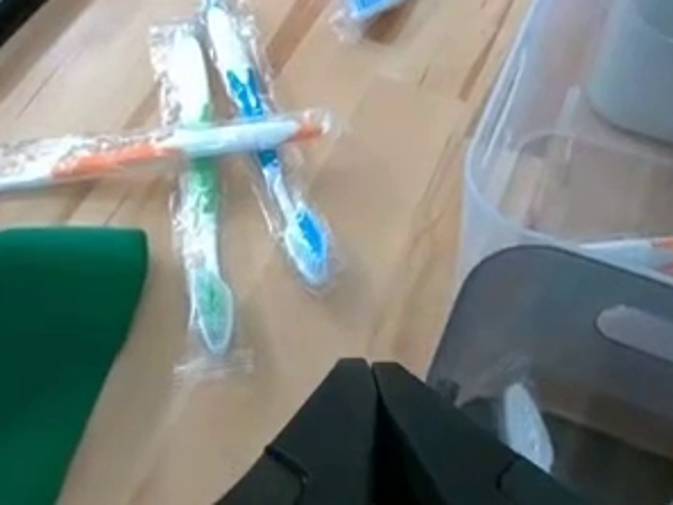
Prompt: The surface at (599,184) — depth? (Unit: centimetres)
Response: about 33.1 centimetres

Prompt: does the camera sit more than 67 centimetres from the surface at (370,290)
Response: no

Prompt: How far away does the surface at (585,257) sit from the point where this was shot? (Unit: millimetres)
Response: about 211 millimetres

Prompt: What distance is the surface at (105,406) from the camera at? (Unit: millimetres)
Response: about 265 millimetres

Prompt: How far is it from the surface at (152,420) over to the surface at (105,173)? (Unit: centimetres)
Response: about 11.7 centimetres

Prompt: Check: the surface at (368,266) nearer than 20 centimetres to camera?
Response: no

